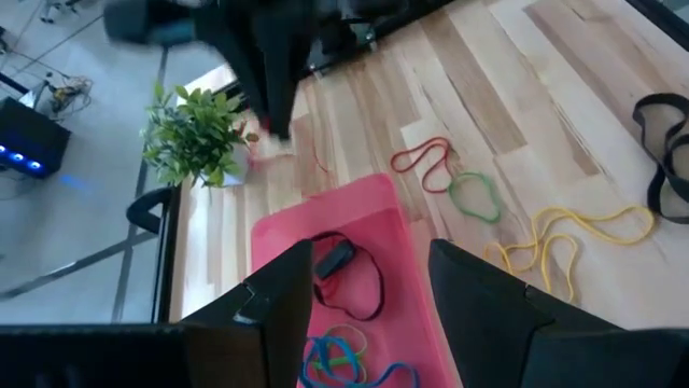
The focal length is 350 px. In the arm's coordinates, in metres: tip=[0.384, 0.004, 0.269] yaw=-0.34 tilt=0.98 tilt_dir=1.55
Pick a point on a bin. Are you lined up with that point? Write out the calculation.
Bin: at (282, 239)
Where the gripper would land if lowered straight down: (488, 360)
Gap right in the image ≈ -0.228 m
Gap up in the image ≈ 0.159 m
Image right, in the arm's axes = (cos(yaw), sin(yaw)) = (cos(-0.34), sin(-0.34)) = (0.943, -0.333)
Image up, in the arm's axes = (-sin(yaw), cos(yaw)) = (0.333, 0.943)
Move = gap right × image right + gap up × image up = -0.228 × (0.943, -0.333) + 0.159 × (0.333, 0.943) = (-0.162, 0.226) m
Goal = tip + move = (0.384, 0.004) + (-0.162, 0.226) = (0.222, 0.230) m
Distance to move = √((-0.162)² + 0.226²) = 0.278 m
Lined up (within 0.02 m)? 0.278 ≥ 0.02, so no
